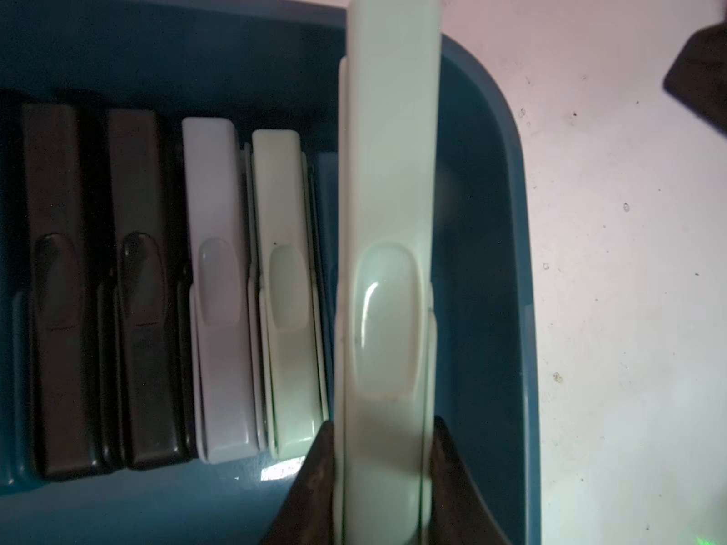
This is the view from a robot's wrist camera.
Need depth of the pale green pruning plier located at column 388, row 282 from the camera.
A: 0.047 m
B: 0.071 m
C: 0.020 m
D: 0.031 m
B: 0.071 m
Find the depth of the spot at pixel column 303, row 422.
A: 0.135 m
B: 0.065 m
A: 0.135 m
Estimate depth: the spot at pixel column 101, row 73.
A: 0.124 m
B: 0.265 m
A: 0.124 m
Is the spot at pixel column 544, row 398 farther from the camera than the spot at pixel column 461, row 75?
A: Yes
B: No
A: Yes
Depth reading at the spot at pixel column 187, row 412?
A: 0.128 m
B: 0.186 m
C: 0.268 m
A: 0.128 m
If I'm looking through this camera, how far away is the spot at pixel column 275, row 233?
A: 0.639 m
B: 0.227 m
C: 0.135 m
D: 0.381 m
C: 0.135 m
